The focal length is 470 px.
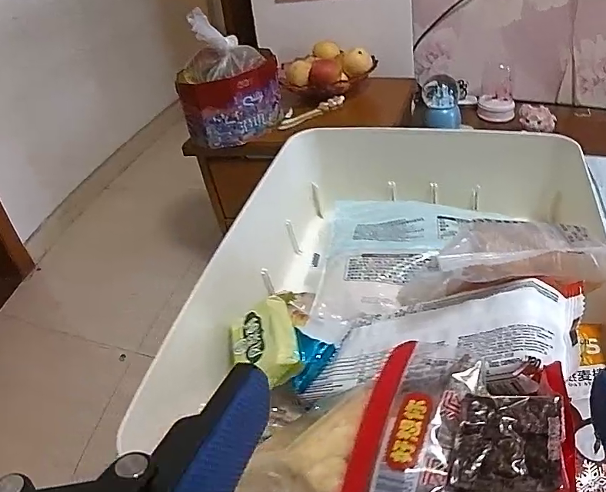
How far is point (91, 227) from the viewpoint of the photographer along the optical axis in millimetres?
1858

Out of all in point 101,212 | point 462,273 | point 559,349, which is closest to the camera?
point 559,349

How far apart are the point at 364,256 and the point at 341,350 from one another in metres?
0.10

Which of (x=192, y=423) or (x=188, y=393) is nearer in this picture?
(x=192, y=423)

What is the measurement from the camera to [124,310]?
142.8 cm

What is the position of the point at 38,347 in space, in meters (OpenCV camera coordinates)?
(-0.901, 0.320, 1.376)

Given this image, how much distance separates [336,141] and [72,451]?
3.652ft

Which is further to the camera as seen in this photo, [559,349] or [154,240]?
[154,240]

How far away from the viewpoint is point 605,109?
112.9cm

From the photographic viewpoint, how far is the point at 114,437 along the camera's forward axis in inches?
42.29

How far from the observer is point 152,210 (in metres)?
1.85

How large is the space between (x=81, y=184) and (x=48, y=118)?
34.8cm

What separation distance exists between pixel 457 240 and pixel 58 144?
204.8 cm

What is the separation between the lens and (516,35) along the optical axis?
3.682 ft

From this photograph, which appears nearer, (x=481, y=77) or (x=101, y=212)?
(x=481, y=77)

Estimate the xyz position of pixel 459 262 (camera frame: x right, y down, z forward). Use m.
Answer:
(0.073, 0.008, 0.214)

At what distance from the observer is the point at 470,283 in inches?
9.08

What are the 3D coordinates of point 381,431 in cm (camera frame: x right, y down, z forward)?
(2.8, 7.1, 17.0)

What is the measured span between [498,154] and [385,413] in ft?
0.88

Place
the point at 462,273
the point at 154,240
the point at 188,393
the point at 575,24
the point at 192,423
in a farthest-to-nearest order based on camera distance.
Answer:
1. the point at 154,240
2. the point at 575,24
3. the point at 188,393
4. the point at 462,273
5. the point at 192,423

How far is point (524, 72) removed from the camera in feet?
3.87

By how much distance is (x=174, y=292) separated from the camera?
144.4 centimetres

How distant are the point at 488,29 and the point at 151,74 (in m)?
1.82
